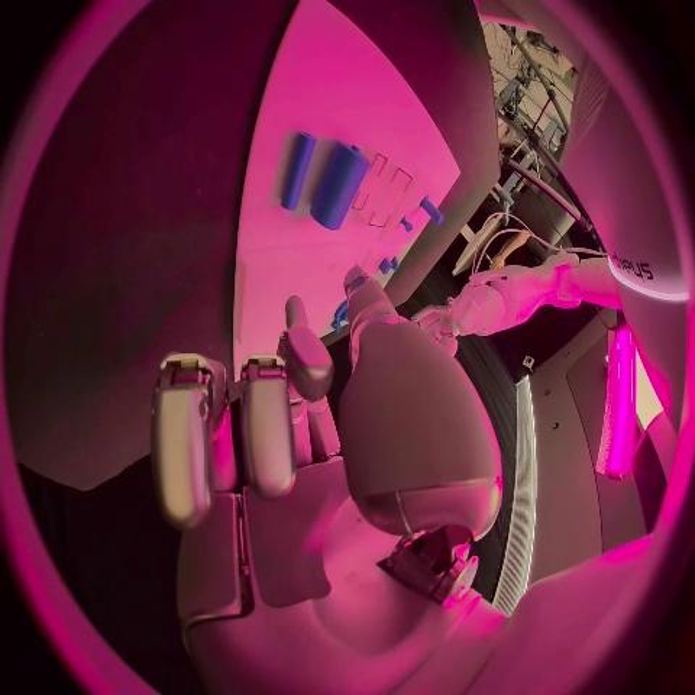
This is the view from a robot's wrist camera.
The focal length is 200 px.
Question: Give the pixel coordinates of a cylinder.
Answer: (339,184)

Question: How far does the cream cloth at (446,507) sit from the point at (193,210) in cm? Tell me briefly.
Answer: I don't see a cream cloth.

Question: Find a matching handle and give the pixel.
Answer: I don't see any matching handle in this image.

